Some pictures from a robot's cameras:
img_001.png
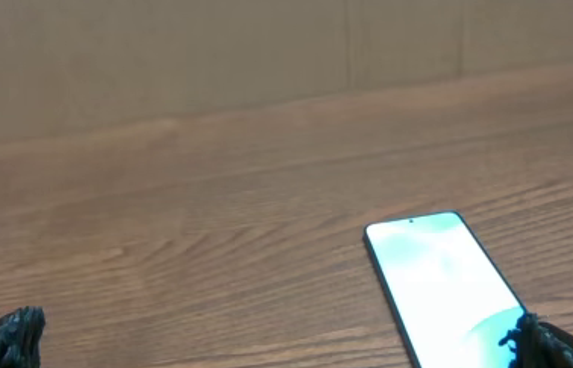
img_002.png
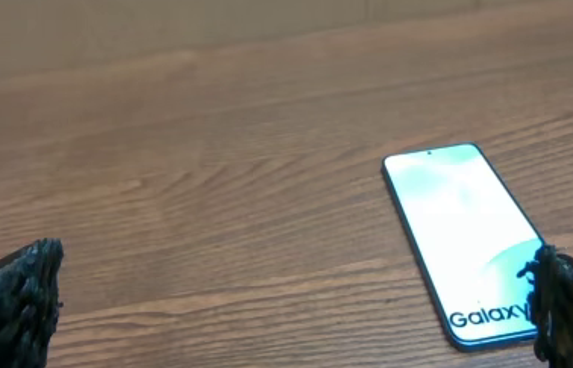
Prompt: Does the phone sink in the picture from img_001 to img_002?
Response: no

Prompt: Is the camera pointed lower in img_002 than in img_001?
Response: yes

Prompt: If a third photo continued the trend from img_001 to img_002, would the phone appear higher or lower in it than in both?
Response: higher

